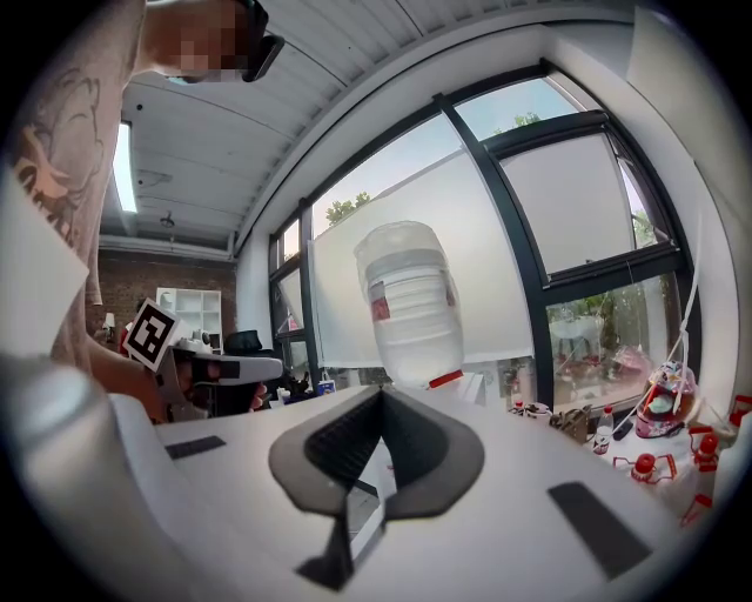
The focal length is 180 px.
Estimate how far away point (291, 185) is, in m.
1.545
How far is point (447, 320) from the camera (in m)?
0.416
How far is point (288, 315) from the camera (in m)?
2.005
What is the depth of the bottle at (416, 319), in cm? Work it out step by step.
Actual size ≈ 42.1 cm
Opposite edges: (390, 223), (433, 380)
Size in the image = √((433 - 390)² + (380 - 223)²) = 163 px
Depth = focal length × actual size / size in the image = 180 × 42.1 / 163 = 46.5 cm
